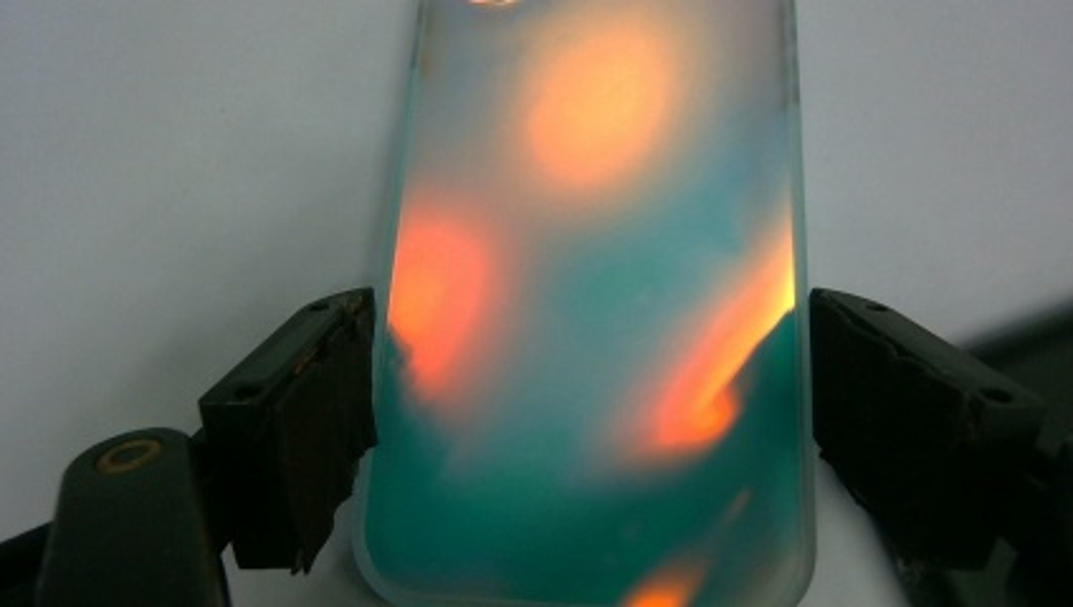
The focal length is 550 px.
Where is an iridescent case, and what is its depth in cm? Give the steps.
Position in the image: (585, 471)
Opposite edges: (388, 303), (793, 303)
Size in pixels = 793 - 388 = 405 px
Physical size ≈ 6.4 cm
Depth = focal length × physical size / size in pixels = 550 × 6.4 / 405 = 8.7 cm
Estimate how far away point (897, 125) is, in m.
0.114
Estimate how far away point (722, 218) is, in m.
0.090
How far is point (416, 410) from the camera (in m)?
0.083
